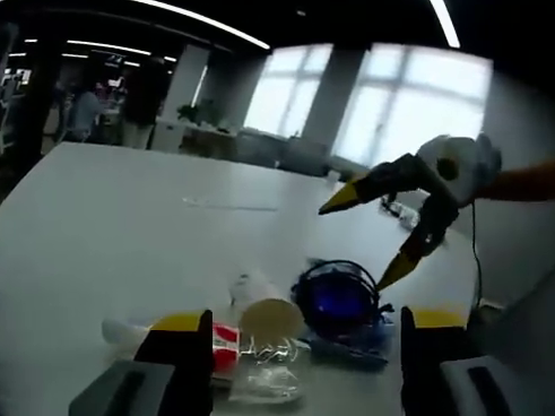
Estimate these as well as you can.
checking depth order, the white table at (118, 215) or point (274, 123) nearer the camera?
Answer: The white table at (118, 215)
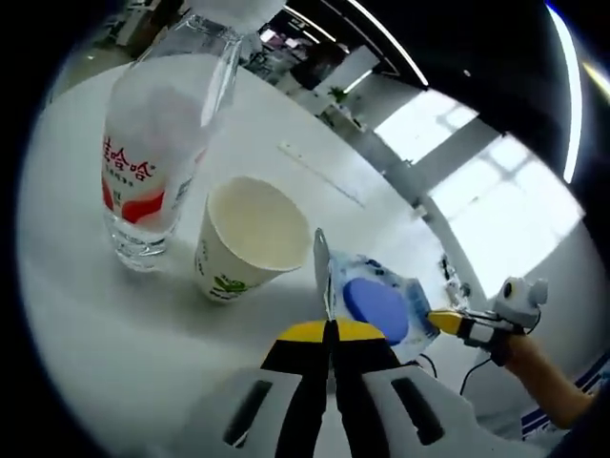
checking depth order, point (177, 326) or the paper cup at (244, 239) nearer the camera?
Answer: Point (177, 326)
